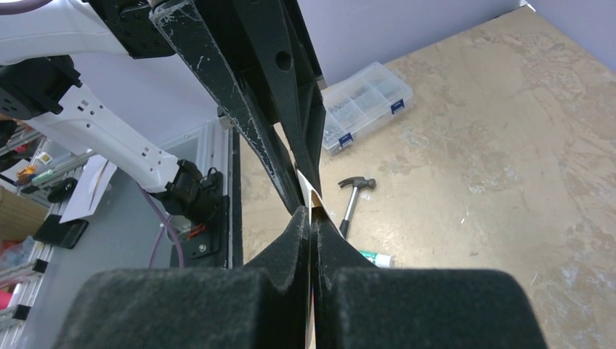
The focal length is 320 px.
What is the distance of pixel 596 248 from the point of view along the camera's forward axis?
39.7cm

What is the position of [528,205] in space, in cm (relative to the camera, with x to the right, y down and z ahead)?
(31.2, 3.8, 45.4)

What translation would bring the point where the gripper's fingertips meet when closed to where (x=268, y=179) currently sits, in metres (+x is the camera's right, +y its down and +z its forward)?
(-0.094, -0.024, 0.522)

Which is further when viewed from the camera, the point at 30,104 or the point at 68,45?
the point at 30,104

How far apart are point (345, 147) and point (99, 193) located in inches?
27.15

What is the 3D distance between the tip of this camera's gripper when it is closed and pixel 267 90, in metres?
0.08

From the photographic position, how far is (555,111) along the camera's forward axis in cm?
51.8

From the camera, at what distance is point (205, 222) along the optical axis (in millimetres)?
643

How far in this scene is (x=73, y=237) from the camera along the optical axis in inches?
31.18

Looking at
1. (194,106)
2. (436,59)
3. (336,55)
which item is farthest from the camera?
(194,106)

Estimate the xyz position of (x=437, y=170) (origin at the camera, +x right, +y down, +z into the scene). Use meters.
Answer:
(0.211, -0.014, 0.537)

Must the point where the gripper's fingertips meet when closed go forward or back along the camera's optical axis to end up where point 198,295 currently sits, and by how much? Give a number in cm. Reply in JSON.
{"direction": "back", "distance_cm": 11.5}

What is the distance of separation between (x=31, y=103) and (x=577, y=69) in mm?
827

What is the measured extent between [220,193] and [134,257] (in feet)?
0.77

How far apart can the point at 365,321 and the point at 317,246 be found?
0.07m

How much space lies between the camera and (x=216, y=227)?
633mm

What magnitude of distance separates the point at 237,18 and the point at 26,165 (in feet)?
4.76

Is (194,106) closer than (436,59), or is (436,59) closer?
(436,59)

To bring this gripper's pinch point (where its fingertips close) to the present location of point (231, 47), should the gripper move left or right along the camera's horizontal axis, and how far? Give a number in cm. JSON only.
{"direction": "left", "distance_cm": 4.0}

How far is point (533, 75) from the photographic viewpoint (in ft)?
1.87

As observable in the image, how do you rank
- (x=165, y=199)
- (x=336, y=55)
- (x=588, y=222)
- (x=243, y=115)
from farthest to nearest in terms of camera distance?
1. (x=336, y=55)
2. (x=165, y=199)
3. (x=588, y=222)
4. (x=243, y=115)

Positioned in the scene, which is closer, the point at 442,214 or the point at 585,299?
the point at 585,299

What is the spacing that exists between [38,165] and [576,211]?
1533mm

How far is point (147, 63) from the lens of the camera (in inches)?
27.33

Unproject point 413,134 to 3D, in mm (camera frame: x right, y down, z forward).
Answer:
(189, -84, 596)

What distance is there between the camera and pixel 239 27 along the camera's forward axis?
15.6 cm

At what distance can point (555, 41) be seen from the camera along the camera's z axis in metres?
0.59
